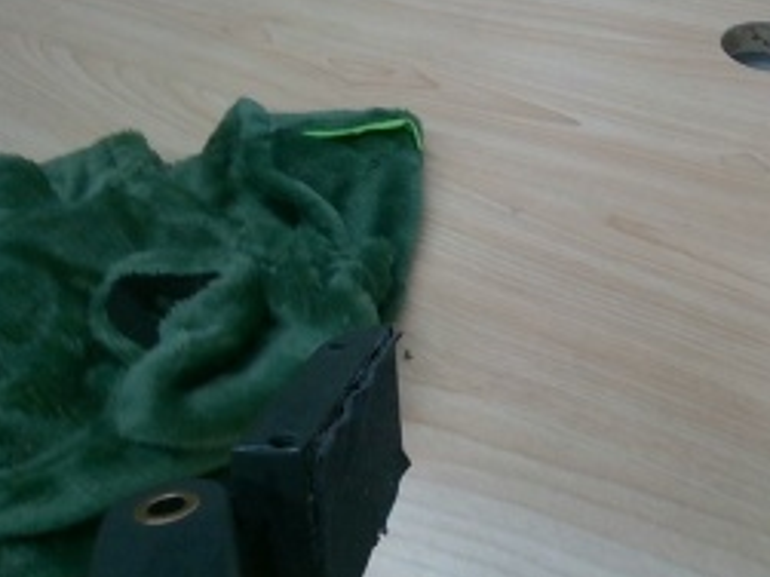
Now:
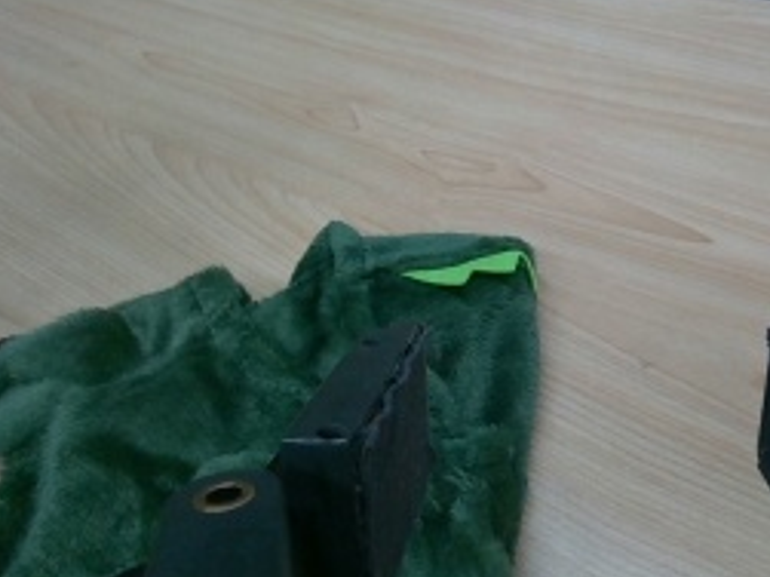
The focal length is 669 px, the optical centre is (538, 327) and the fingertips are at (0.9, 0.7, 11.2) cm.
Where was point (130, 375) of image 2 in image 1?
[48, 207]
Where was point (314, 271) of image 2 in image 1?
[224, 143]
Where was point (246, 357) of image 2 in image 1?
[159, 201]
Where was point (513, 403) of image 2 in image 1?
[396, 228]
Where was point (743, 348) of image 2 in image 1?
[600, 198]
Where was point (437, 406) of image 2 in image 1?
[329, 228]
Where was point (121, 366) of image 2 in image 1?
[40, 202]
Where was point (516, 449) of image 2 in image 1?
[396, 260]
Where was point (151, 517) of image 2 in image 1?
[67, 306]
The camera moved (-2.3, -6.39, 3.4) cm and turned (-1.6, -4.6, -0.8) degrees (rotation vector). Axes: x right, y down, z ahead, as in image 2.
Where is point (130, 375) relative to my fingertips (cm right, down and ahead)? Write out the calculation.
In image 1: (48, 207)
Lens distortion: small
With the camera's turn undone = (48, 207) rotated by (1.6, 4.6, 0.8) degrees = (126, 188)
Disparity in y = 188 - 375 = -187 px
Pixels from centre = 188 - 327 = -139 px
Depth = (focal length * move down - pixels from centre * move ahead) / disparity = (669 * (-6.39) - (-139) * 3.4) / (-187) = (-4274.91 - (-472.6)) / (-187) = -3802.31 / (-187) = 20.3 cm
Right of the camera = (x - centre x) * depth / focal length = (130 - 538) * 20.3 / 669 = -12.4 cm
Down from the camera = (y - centre y) * depth / focal length = (375 - 327) * 20.3 / 669 = 1.5 cm
From the fingertips = (right, down, depth) - fingertips = (-12.4, 1.5, 20.3) - (0.9, 0.7, 11.2) = (-13.3, 0.8, 9.1) cm
If I closed now, would that point be between the fingertips? no
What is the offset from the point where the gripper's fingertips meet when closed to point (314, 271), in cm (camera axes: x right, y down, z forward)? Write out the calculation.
In image 1: (224, 143)
Lens distortion: small
With the camera's turn undone = (224, 143) rotated by (1.6, 4.6, 0.8) degrees = (288, 125)
Disparity in y = 125 - 271 = -146 px
Pixels from centre = 125 - 327 = -202 px
Depth = (focal length * move down - pixels from centre * move ahead) / disparity = (669 * (-6.39) - (-202) * 3.4) / (-146) = (-4274.91 - (-686.8)) / (-146) = -3588.11 / (-146) = 24.6 cm
Right of the camera = (x - centre x) * depth / focal length = (314 - 538) * 24.6 / 669 = -8.2 cm
Down from the camera = (y - centre y) * depth / focal length = (271 - 327) * 24.6 / 669 = -2.1 cm
From the fingertips = (right, down, depth) - fingertips = (-8.2, -2.1, 24.6) - (0.9, 0.7, 11.2) = (-9.1, -2.8, 13.4) cm
If I closed now, would that point be between the fingertips? no
